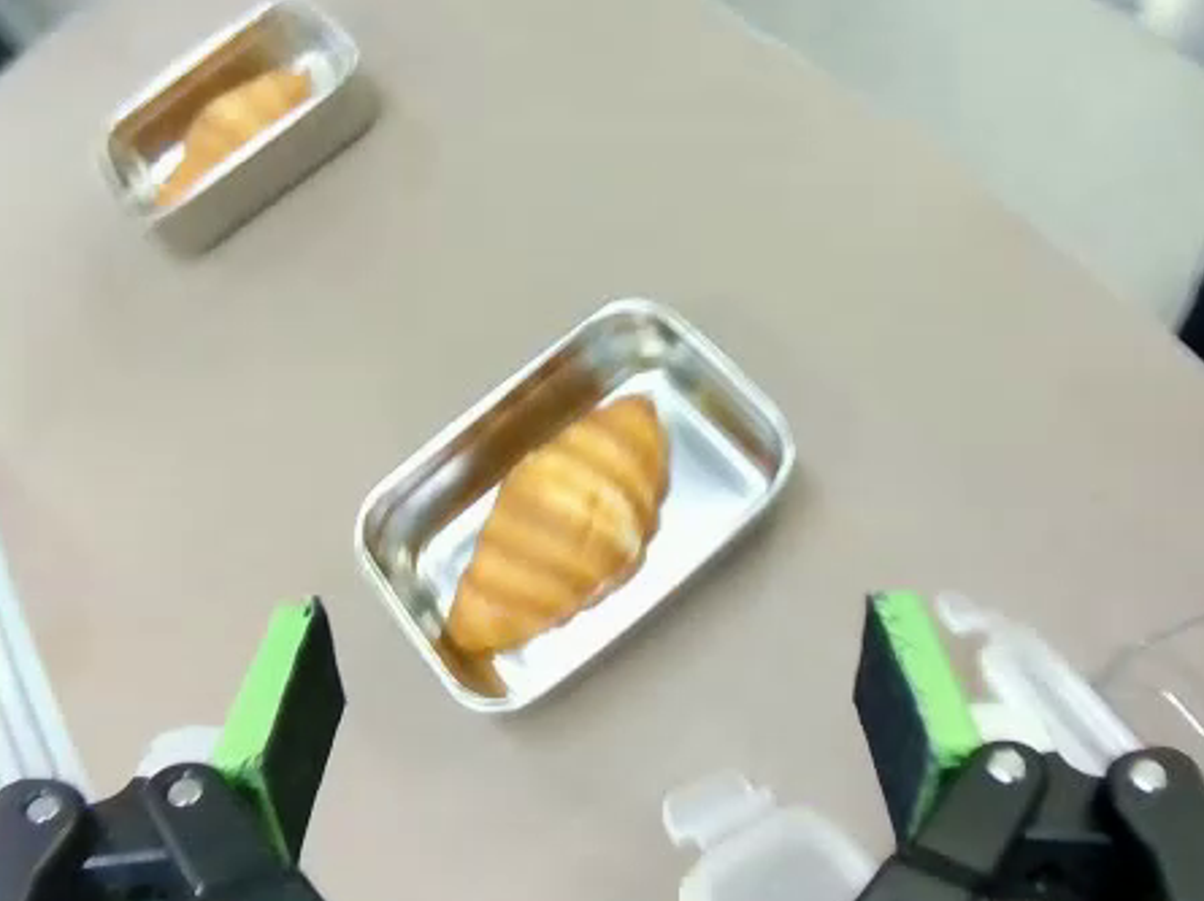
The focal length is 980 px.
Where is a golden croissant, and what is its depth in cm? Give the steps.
Location: (572, 523)
Endpoints: (452, 606), (668, 452)
Apparent span = sqrt((668 - 452)^2 + (606 - 452)^2) = 265 px
Physical span ≈ 12.4 cm
Distance = focal length * physical span / apparent span = 980 * 12.4 / 265 = 45.9 cm
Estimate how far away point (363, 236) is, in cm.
60.7
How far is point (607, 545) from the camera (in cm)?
42.8
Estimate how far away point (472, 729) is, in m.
0.43
